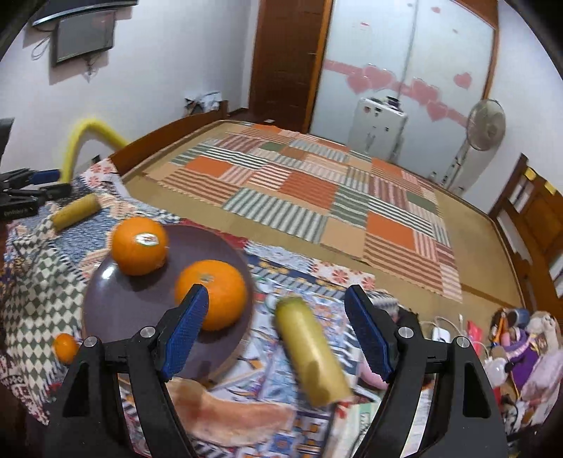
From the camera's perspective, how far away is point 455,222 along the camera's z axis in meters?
0.759

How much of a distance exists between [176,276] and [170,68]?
5.936ft

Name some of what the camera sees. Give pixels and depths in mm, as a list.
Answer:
- plain orange (215, 292): 164 mm
- stickered orange (139, 245): 184 mm
- dark purple plate (106, 296): 181 mm

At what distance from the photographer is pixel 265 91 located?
7.515 ft

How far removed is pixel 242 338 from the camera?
169 mm

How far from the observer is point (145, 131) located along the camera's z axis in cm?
130.6

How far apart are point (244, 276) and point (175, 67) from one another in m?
1.889

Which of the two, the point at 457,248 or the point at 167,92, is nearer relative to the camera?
the point at 457,248

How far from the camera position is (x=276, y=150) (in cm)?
93.9

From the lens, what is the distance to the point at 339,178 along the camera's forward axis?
2.721ft

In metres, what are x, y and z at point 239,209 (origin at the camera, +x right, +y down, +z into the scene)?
(-0.102, -0.071, 0.622)

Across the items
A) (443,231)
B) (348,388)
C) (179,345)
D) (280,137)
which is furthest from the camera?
(280,137)

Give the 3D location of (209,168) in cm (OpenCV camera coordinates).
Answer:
(-24.7, -24.8, 77.5)

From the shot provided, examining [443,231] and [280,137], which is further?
[280,137]

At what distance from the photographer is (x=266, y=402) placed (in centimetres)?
15.0

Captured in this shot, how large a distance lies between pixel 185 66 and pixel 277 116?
4.542 feet

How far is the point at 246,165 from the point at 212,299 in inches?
28.72

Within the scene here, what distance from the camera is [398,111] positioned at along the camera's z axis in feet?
3.964
